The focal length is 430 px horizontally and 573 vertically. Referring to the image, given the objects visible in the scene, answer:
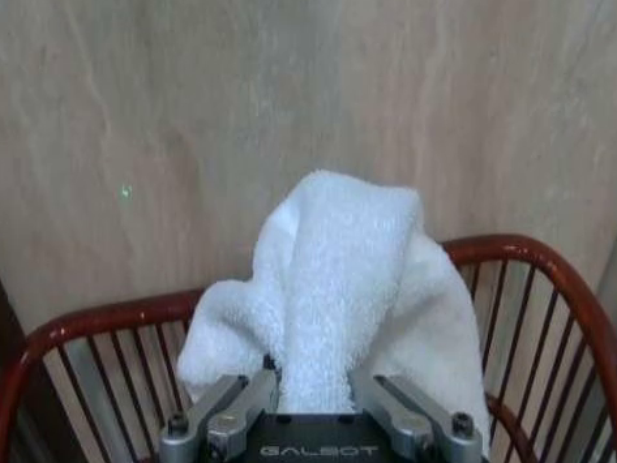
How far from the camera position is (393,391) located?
0.161 meters

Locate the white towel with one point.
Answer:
[337, 287]

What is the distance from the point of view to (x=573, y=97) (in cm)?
28.7

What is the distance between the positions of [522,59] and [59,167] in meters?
0.296

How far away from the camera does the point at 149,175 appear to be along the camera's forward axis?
27.2cm

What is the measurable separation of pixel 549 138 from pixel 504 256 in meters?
0.069

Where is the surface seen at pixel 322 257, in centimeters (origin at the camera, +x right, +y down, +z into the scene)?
(0.6, 0.9, 19.0)

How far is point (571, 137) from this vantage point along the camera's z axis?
0.987ft

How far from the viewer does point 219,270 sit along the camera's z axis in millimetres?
312

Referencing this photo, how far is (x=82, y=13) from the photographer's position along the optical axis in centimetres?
22.5

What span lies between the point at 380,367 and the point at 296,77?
13.9cm

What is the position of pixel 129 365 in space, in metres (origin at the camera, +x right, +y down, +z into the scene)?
(-0.147, 0.083, 0.340)

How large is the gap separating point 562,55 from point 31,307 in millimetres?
390

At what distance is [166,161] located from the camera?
0.269 metres

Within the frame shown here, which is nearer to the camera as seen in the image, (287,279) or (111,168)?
(287,279)

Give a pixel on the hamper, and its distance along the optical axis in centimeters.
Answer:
(13, 403), 27.0 centimeters

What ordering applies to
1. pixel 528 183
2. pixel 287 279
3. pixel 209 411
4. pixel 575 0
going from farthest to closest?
pixel 528 183
pixel 575 0
pixel 287 279
pixel 209 411

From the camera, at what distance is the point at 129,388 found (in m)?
0.342
